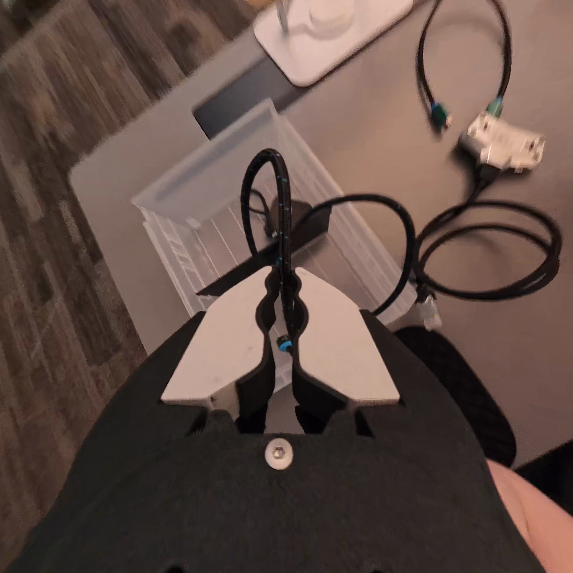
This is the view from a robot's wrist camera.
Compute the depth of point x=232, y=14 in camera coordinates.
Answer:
1350 millimeters.
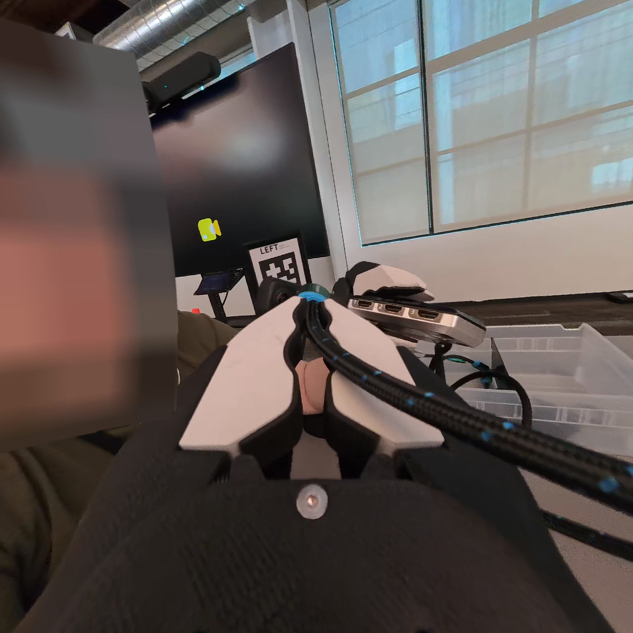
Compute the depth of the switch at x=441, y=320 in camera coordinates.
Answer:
163 millimeters.
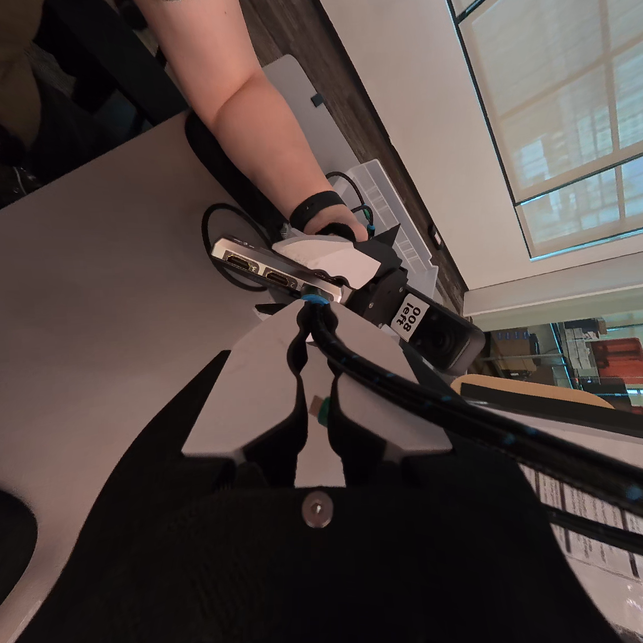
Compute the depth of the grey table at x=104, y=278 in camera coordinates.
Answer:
267 millimeters.
